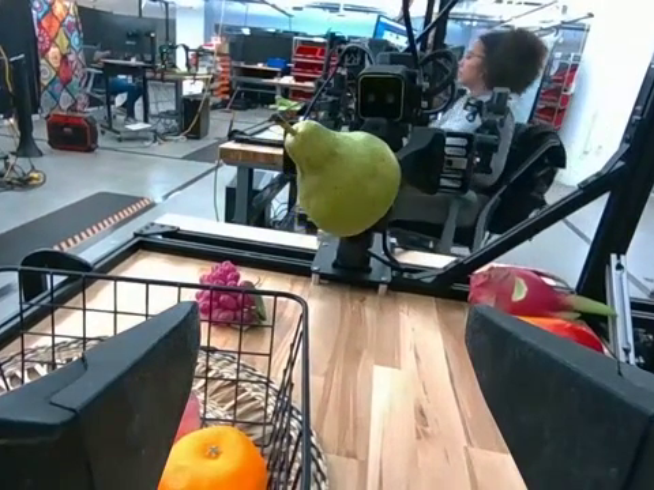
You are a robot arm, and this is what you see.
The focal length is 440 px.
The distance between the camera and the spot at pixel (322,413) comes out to 43.9 centimetres.
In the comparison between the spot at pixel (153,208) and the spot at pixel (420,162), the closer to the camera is the spot at pixel (420,162).
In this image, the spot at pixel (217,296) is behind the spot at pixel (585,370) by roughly 49.1 centimetres.
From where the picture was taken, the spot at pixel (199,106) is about 532.0 centimetres away.
